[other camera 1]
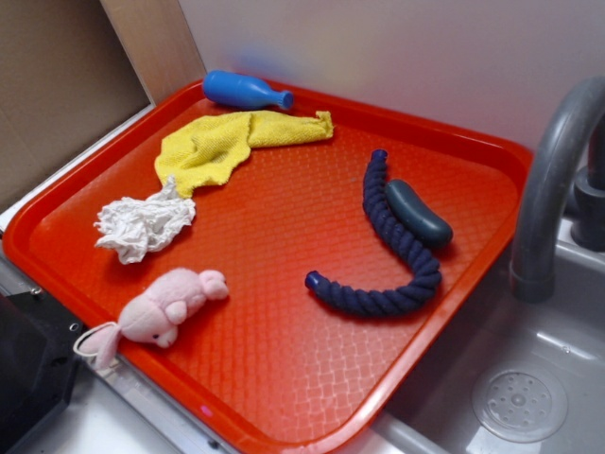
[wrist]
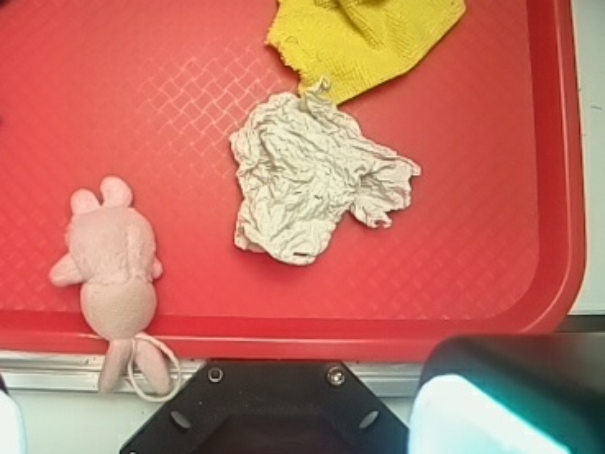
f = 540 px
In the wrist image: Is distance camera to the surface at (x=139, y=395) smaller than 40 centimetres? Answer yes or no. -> yes
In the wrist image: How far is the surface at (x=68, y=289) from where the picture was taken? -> 26.8 centimetres
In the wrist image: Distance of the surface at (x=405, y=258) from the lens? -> 30.0 centimetres
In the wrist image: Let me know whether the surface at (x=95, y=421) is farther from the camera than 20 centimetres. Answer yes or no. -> yes
